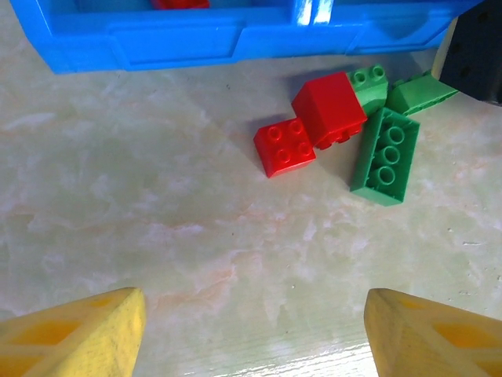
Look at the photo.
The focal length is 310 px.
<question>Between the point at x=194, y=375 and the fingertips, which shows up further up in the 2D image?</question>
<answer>the fingertips</answer>
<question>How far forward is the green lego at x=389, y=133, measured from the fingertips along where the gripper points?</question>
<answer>14.3 cm</answer>
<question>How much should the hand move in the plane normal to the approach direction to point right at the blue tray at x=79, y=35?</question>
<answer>9.2 cm to the left; 6.4 cm up</answer>
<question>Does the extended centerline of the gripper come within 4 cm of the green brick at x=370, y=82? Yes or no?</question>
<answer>no</answer>
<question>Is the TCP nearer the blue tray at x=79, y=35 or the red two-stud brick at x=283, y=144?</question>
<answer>the red two-stud brick</answer>
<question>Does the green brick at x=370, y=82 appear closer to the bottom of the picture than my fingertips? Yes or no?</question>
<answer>no</answer>
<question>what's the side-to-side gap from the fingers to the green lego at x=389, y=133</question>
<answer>9.5 cm to the right</answer>
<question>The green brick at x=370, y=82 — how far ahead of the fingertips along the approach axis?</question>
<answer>15.9 cm</answer>
